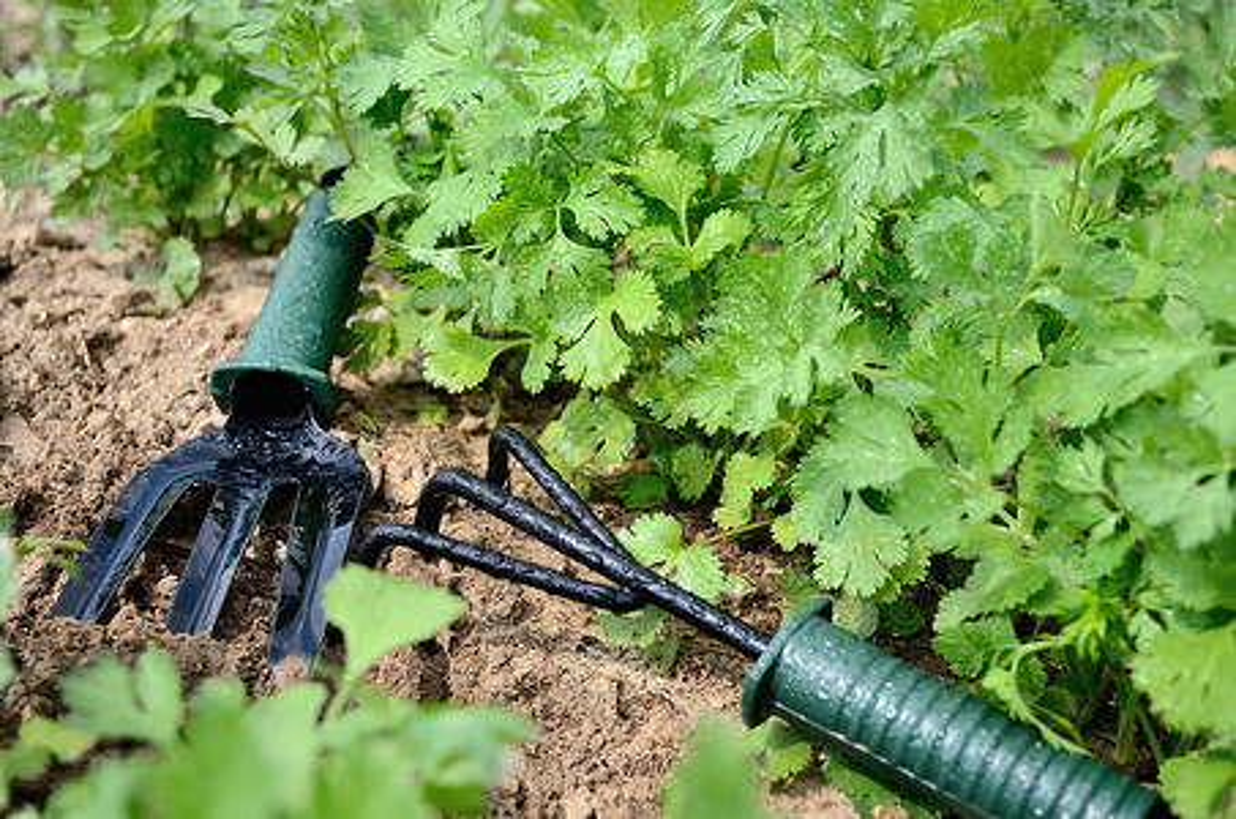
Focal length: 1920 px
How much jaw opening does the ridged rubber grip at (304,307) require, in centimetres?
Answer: 3 centimetres.
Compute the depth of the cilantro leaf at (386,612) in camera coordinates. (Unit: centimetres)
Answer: 51 centimetres.
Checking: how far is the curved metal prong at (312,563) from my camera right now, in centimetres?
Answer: 65 centimetres.
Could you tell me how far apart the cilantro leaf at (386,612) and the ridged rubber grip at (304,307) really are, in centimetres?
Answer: 24 centimetres.
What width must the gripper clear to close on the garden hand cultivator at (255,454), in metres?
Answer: 0.07 metres.
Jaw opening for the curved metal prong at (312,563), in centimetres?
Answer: 2 centimetres.
